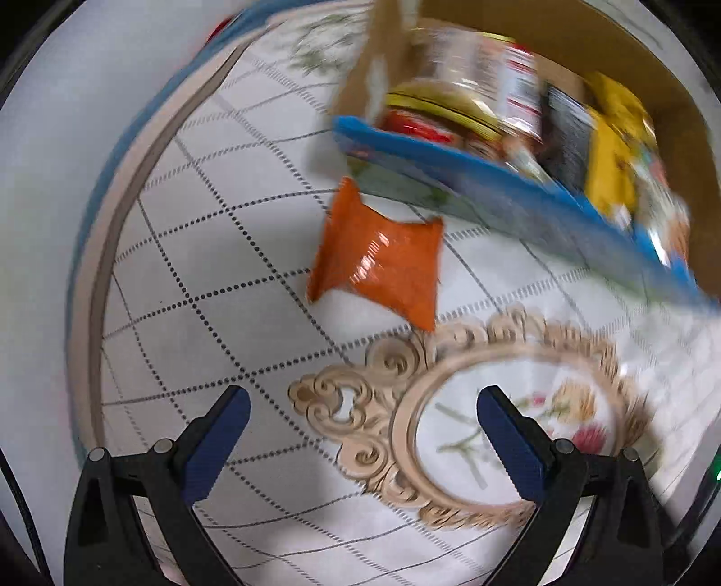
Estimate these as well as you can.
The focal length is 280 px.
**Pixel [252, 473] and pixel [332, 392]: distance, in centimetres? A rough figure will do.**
8 cm.

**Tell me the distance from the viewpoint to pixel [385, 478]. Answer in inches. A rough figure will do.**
7 in.

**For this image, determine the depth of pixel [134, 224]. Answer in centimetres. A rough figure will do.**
15 cm.

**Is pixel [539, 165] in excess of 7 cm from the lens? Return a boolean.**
True

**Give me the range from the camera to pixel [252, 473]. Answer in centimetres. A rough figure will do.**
14 cm.

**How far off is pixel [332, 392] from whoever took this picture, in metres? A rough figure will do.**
0.16 m.

